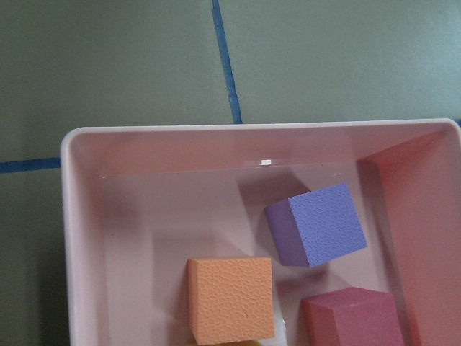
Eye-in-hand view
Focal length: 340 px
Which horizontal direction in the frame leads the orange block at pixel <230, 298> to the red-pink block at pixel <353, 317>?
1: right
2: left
1

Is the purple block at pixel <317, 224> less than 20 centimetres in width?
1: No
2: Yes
2

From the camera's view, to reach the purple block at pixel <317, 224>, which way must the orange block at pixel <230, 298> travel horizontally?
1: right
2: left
1

